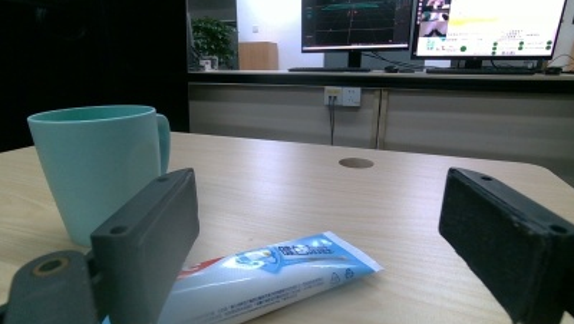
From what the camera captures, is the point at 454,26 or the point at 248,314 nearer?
the point at 248,314

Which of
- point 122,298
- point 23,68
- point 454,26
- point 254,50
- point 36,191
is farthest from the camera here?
point 254,50

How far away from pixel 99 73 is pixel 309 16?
1108mm

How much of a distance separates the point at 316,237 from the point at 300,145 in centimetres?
32.0

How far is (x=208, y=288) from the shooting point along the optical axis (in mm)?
158

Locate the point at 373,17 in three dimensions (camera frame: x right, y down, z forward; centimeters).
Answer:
(45.6, -75.7, 162.9)

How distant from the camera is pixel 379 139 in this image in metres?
1.457

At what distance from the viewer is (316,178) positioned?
0.389m

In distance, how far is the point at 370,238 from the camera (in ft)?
0.827

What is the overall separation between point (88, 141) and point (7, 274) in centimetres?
10.6

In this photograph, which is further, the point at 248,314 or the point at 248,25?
the point at 248,25

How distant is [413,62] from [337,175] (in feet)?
5.169

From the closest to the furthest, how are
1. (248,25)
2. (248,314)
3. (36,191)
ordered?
(248,314)
(36,191)
(248,25)

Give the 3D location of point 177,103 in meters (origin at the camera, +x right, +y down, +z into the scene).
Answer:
(-0.571, -0.302, 1.632)

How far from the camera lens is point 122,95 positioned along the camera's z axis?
136.7 centimetres

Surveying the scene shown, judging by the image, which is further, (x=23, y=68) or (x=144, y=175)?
(x=23, y=68)

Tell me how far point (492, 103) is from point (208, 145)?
1.229 metres

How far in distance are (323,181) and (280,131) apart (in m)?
1.238

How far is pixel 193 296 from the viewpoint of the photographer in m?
0.153

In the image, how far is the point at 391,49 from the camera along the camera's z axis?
1.642m

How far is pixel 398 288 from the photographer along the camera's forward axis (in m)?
0.196

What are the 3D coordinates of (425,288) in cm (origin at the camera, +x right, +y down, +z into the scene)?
(8.8, 8.1, 19.6)

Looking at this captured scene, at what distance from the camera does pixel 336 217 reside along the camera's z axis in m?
0.289
